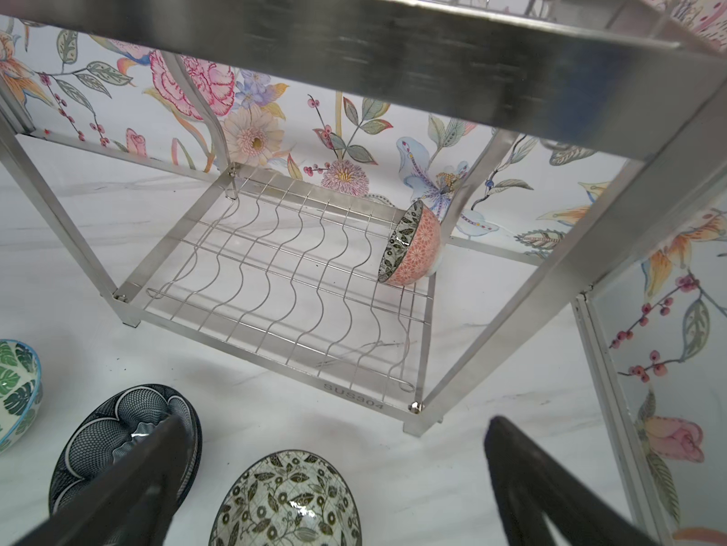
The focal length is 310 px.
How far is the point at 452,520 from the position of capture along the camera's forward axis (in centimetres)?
32.9

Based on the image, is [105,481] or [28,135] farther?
[28,135]

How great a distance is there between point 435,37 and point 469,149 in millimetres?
442

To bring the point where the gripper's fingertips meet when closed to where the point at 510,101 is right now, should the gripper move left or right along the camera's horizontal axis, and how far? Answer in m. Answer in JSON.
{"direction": "right", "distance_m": 0.061}

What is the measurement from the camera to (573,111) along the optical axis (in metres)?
0.107

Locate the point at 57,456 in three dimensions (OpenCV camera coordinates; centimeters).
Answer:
(-31.5, 17.6, 28.9)

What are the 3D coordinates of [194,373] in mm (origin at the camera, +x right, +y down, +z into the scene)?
(-209, 115, 360)

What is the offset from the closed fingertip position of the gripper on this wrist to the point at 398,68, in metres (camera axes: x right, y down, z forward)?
(0.023, -0.114, 0.011)

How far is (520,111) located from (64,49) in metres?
0.763

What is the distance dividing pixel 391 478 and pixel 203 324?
284 mm

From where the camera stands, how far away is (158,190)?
0.527m

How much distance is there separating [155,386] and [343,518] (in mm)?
205

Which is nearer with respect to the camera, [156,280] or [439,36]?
[439,36]

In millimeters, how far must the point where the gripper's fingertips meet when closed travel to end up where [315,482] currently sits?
235

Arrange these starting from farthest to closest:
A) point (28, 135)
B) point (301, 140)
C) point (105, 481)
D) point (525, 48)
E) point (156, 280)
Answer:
point (28, 135), point (301, 140), point (156, 280), point (525, 48), point (105, 481)

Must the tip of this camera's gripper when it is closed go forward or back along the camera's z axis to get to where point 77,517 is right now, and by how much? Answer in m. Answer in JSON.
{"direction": "back", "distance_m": 0.040}

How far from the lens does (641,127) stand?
107 mm

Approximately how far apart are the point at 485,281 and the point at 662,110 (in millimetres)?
438

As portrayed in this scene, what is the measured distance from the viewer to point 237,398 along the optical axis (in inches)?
13.91

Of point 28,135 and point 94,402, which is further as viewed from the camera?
point 28,135

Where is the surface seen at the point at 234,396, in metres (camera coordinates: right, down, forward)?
(-0.155, 0.137, 0.355)

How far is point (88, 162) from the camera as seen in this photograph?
0.540 m

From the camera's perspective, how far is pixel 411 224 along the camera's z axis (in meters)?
0.463

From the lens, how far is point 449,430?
1.239ft

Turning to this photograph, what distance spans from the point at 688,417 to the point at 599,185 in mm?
299

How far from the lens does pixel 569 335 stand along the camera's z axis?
48.8 cm

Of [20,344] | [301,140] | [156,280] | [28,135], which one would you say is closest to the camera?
[20,344]
